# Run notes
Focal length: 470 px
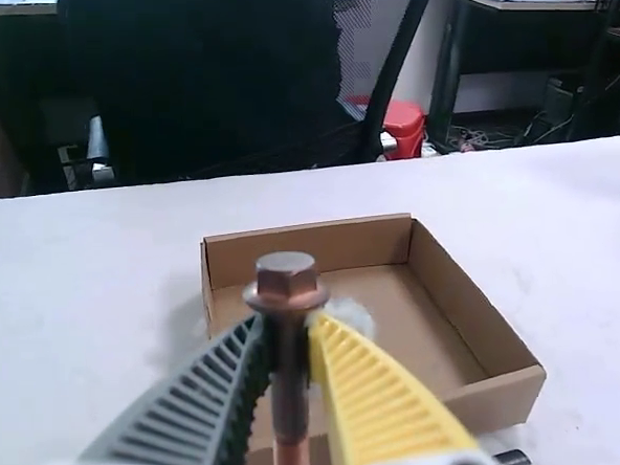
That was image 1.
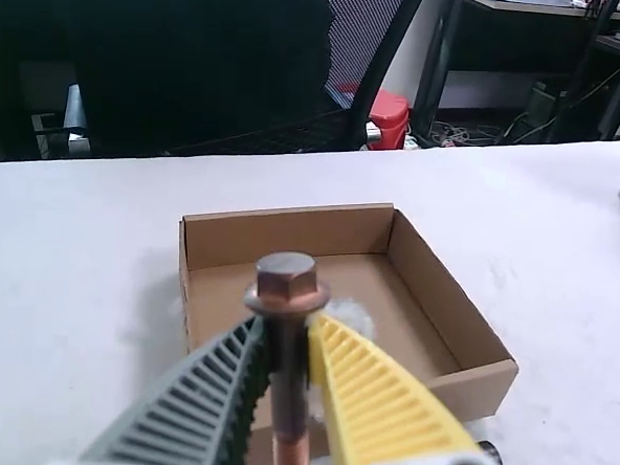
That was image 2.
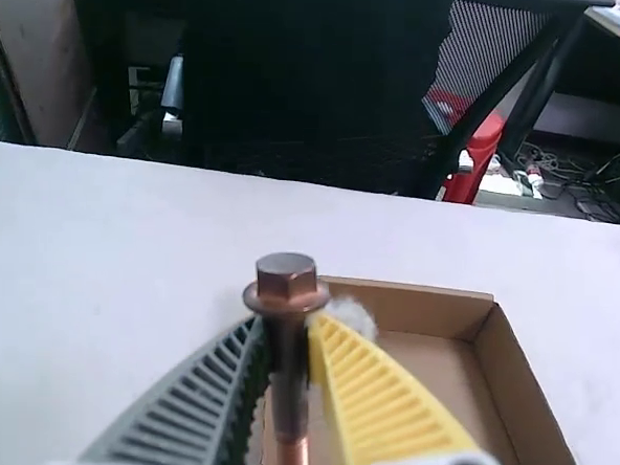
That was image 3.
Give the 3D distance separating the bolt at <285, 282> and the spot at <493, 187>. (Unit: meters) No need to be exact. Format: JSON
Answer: {"estimate_m": 1.63}
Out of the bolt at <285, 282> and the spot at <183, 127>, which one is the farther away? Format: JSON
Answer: {"estimate": "spot at <183, 127>"}
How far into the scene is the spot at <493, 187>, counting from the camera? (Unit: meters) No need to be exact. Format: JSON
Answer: {"estimate_m": 1.61}
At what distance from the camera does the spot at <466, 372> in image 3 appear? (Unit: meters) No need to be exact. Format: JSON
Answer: {"estimate_m": 0.31}
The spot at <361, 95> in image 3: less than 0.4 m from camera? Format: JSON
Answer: {"estimate": false}
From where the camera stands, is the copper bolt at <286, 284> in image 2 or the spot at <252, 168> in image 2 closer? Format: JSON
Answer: {"estimate": "copper bolt at <286, 284> in image 2"}
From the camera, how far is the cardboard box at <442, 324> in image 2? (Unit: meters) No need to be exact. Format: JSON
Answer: {"estimate_m": 0.29}
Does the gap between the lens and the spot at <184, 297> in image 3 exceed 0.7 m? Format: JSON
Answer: {"estimate": false}
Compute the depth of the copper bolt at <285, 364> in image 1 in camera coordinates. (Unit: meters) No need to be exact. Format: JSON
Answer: {"estimate_m": 0.11}
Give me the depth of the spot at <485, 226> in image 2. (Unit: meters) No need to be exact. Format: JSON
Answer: {"estimate_m": 0.40}
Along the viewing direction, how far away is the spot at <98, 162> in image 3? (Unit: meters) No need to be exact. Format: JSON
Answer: {"estimate_m": 0.39}
